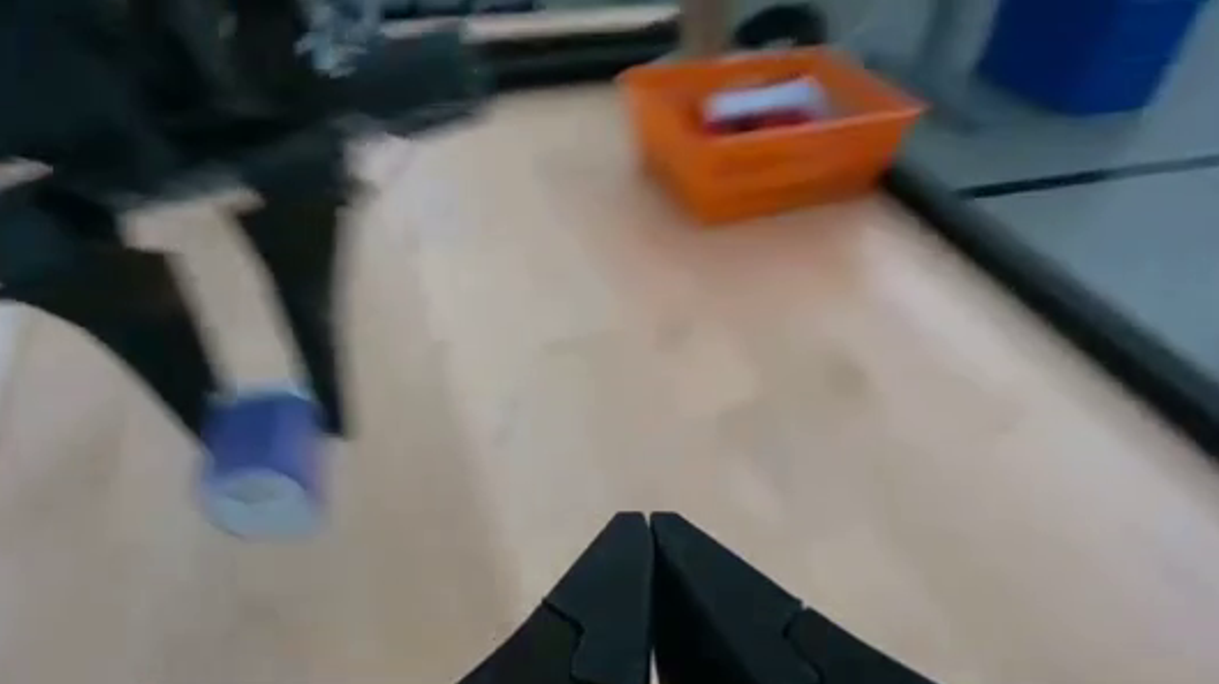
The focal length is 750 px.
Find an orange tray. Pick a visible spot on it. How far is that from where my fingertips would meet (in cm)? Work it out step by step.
Where the fingertips would meet: pixel (646, 540), depth ≈ 10.9 cm
Orange tray: pixel (761, 171), depth ≈ 42.9 cm
Forward = object depth − fingertip depth = 42.9 − 10.9 = 32.0 cm
Right of the fingertips ≈ 9.8 cm
Down from the fingertips ≈ -15.8 cm
Total distance = √(forward² + right² + down²) = √(32.0² + 9.8² + (-15.8)²) = 37.0 cm
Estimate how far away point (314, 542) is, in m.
0.277
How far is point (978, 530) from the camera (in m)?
0.287
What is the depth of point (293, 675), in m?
0.239
